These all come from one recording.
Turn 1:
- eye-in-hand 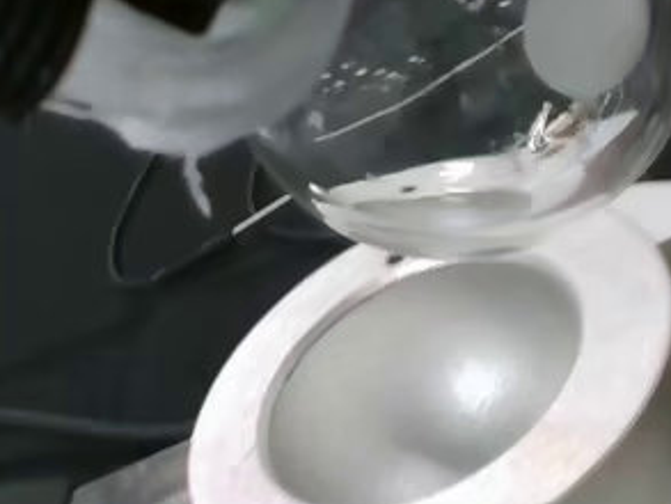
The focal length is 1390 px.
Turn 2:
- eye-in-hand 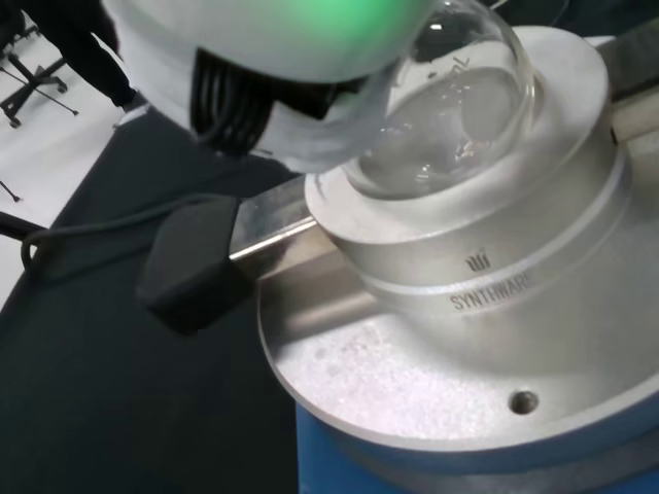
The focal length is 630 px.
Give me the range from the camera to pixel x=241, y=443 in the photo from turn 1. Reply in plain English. Seen from the camera, pixel x=241, y=443 in the photo from turn 1 lies at a depth of 21.2 centimetres.
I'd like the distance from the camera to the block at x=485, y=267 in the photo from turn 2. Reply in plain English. The range from the camera to the block at x=485, y=267 in the photo from turn 2 is 13.9 centimetres.
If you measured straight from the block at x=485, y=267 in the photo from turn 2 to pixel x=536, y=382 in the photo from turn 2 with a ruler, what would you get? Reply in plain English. distance from the block at x=485, y=267 in the photo from turn 2 to pixel x=536, y=382 in the photo from turn 2 is roughly 2.7 centimetres
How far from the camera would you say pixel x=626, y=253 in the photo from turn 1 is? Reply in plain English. The distance between the camera and pixel x=626, y=253 in the photo from turn 1 comes out to 20.1 centimetres.
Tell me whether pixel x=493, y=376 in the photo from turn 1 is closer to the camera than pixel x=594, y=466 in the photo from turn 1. no
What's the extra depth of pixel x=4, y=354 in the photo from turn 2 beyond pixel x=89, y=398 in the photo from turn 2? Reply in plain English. The depth of pixel x=4, y=354 in the photo from turn 2 minus the depth of pixel x=89, y=398 in the photo from turn 2 comes out to 8.1 centimetres.
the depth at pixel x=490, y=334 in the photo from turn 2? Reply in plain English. The range from the camera to pixel x=490, y=334 in the photo from turn 2 is 14.2 centimetres.
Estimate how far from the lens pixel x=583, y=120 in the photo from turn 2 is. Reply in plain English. The z-distance from the camera to pixel x=583, y=120 in the photo from turn 2 is 13.1 centimetres.
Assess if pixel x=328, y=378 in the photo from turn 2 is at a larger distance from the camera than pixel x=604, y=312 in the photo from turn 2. yes
